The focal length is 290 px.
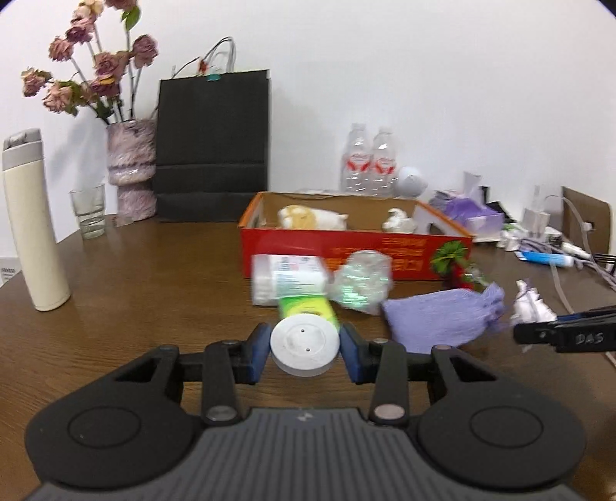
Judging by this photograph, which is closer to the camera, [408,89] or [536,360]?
[536,360]

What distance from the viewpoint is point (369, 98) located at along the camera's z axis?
0.63m

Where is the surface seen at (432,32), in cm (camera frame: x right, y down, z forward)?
(34.3, -61.8, 54.5)

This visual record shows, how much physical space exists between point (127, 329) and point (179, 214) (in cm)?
38.9

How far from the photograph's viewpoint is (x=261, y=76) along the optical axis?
0.50 meters

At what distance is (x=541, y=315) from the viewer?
0.19 meters

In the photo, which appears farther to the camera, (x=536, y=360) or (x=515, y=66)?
(x=515, y=66)

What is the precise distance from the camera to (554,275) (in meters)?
0.43

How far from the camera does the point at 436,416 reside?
0.06 meters

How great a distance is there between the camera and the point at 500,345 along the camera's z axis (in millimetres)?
260

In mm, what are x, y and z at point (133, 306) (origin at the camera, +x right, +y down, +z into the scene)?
(-211, 58, 301)

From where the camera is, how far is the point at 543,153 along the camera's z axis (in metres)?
0.69

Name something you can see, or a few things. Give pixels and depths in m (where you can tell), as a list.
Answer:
- black paper bag (212, 143): 0.547 m
- white round disc (305, 345): 0.136 m
- glass (89, 210)
- flower vase (131, 170): 0.543 m
- cream flask (35, 224)

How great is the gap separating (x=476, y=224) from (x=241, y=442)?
0.62m

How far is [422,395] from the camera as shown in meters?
0.20

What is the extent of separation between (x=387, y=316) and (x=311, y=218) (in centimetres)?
25.0

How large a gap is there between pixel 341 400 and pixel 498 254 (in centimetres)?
50.6
